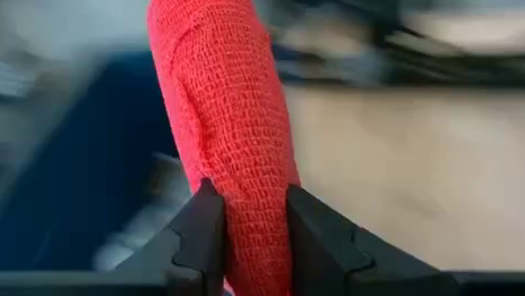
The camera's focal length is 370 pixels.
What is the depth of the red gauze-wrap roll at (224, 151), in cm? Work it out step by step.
Physical span ≈ 3.0 cm
Edge pixels: (184, 162), (290, 135)
Apparent span = sqrt((290 - 184)^2 + (162 - 135)^2) = 109 px
Distance = focal length * physical span / apparent span = 370 * 3.0 / 109 = 10.2 cm
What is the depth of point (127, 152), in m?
0.565
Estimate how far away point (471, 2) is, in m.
0.630
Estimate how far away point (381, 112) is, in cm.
56.1
